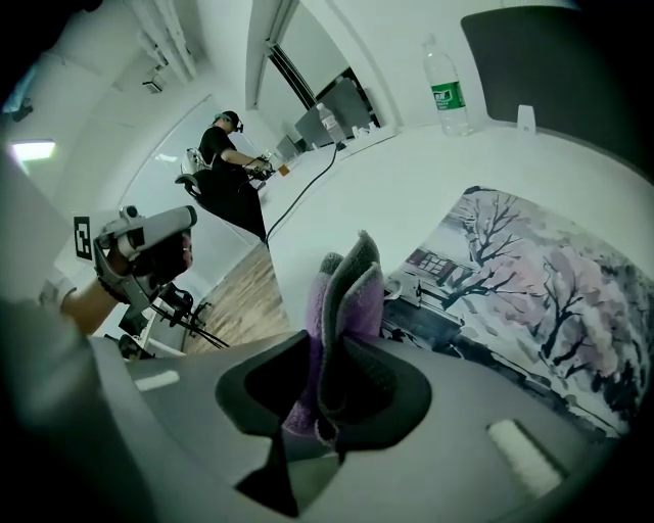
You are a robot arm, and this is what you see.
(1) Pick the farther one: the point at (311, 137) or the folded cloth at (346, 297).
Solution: the point at (311, 137)
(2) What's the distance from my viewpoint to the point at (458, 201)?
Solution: ~5.9 inches
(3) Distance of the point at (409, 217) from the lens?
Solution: ~7.1 inches
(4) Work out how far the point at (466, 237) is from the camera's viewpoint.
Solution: ~4.8 inches
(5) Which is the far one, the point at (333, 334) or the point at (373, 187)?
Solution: the point at (373, 187)
